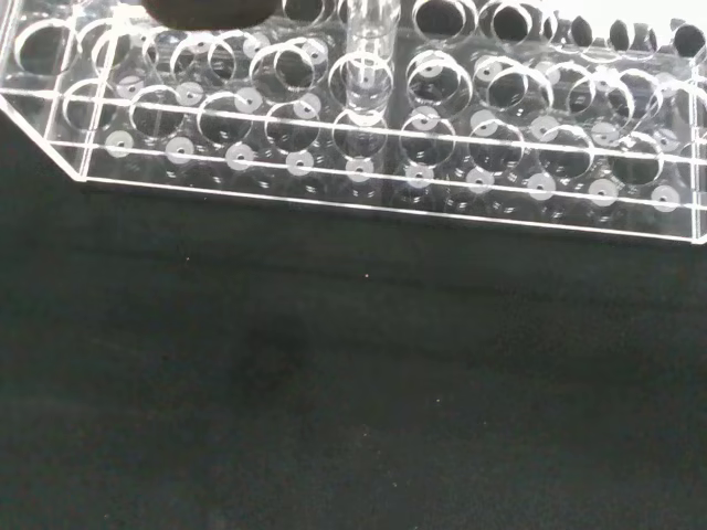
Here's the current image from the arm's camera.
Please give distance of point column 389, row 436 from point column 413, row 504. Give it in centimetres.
2.4 centimeters
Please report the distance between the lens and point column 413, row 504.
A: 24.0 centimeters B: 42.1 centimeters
A
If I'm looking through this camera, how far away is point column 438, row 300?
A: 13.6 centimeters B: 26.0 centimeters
B
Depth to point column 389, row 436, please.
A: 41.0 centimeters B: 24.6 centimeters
B
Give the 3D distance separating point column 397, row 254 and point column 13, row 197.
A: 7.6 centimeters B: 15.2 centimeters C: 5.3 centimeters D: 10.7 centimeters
B
